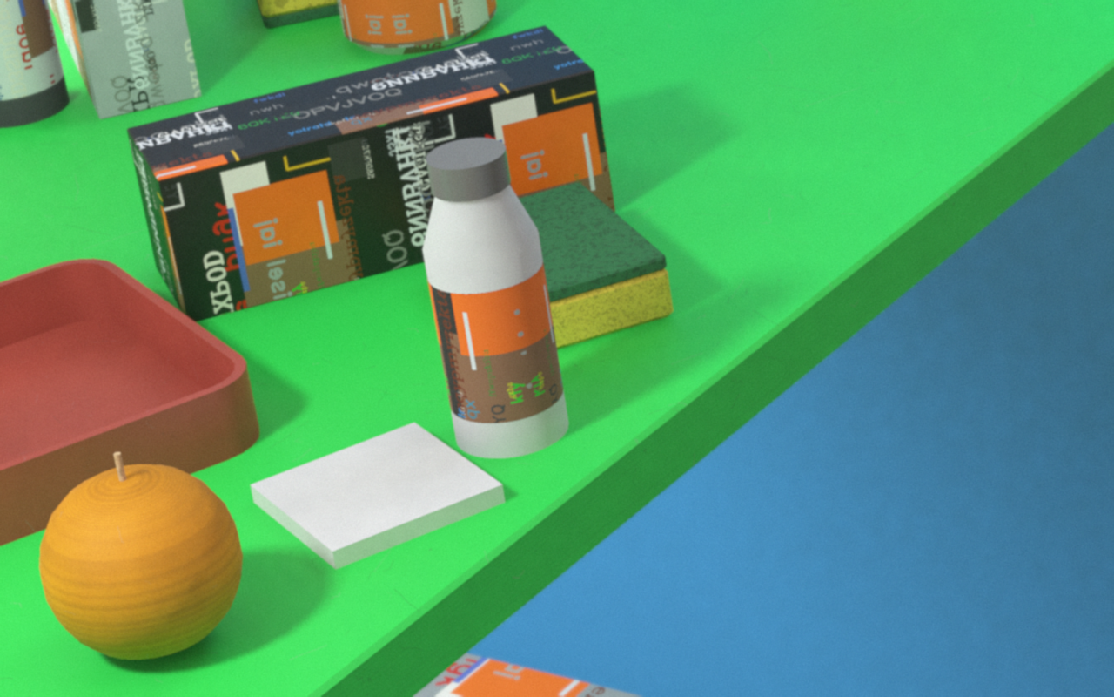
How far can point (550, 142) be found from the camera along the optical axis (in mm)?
1445

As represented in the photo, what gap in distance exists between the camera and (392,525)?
1.22 meters

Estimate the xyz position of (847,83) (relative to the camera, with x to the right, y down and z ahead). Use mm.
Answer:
(137, -125, 1569)

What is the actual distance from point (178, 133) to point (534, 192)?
0.512 feet

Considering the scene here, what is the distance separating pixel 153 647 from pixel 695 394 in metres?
0.26

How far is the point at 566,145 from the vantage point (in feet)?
4.75

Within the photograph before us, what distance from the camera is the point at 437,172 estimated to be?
123.0 centimetres

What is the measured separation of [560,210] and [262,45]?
37.7cm

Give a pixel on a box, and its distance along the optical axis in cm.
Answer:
[352,167], 142.1 cm

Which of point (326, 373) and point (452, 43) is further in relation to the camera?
point (452, 43)

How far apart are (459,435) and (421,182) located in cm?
19.0

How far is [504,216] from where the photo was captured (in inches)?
48.65

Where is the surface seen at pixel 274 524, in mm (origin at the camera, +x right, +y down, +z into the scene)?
(-106, 66, 1245)

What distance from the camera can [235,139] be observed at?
4.672 ft

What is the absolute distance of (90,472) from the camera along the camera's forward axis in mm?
1272

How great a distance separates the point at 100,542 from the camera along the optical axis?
113.2 centimetres

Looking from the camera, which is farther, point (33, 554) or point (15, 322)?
point (15, 322)

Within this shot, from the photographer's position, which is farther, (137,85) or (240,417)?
(137,85)
